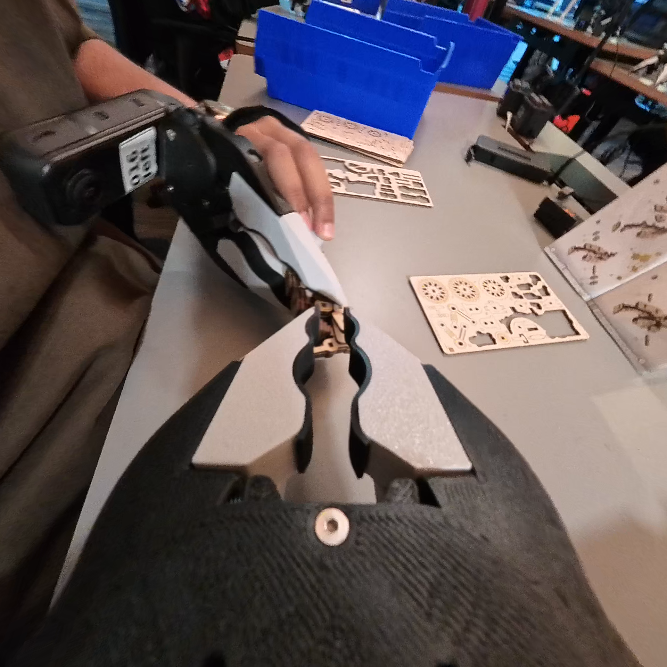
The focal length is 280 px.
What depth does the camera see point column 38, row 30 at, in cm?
15.5 centimetres or so.
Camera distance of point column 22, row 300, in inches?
About 5.5 inches from the camera.
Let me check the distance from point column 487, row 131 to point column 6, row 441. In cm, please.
Straight line: 80.4 centimetres.
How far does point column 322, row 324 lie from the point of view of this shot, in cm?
Close to 17.7 centimetres.
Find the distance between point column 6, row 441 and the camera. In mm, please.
Close to 130 millimetres.
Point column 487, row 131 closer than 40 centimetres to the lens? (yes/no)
no
